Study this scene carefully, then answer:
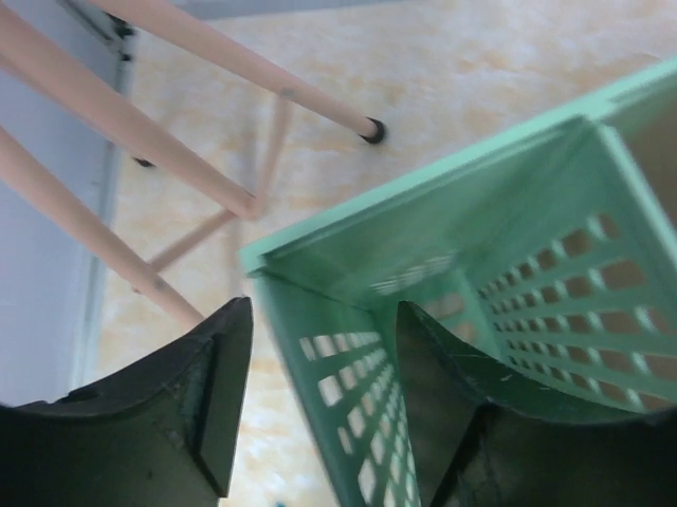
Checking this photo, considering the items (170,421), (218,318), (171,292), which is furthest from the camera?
(171,292)

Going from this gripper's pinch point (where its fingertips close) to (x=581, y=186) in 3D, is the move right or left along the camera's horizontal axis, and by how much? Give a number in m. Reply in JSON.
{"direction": "right", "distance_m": 0.084}

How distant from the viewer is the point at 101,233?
0.636 ft

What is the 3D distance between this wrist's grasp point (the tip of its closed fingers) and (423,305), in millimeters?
203

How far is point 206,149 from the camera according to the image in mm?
419

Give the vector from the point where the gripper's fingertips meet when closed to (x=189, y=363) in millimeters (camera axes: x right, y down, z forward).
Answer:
(-23, 2, -61)

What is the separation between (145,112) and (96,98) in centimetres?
28.0

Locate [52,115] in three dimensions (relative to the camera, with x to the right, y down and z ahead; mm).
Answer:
(-274, -132, 423)

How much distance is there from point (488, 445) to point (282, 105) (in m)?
0.229

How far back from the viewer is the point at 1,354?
14.73 inches

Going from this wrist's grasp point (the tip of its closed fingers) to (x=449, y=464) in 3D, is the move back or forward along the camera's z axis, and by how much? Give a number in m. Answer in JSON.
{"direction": "back", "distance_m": 0.068}

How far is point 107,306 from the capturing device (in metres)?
0.411

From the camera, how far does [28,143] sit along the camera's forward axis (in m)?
0.397

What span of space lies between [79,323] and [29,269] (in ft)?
0.225

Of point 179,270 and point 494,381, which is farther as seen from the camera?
point 179,270

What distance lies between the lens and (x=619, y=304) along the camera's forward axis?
0.153 m

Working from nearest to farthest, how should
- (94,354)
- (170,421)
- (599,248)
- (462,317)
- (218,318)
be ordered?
(170,421)
(218,318)
(599,248)
(462,317)
(94,354)

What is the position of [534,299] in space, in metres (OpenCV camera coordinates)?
(0.097, 0.023, 0.230)

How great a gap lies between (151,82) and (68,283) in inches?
8.57

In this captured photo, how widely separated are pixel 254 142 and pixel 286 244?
299 mm

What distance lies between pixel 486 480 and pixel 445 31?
40.8 cm

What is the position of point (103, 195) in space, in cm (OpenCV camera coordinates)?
(-24.5, -6.0, 46.3)

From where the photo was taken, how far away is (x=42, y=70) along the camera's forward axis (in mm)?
157

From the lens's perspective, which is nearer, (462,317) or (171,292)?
(171,292)

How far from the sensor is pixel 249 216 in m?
0.368

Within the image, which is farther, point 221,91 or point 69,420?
point 221,91

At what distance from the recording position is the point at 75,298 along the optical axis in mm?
446
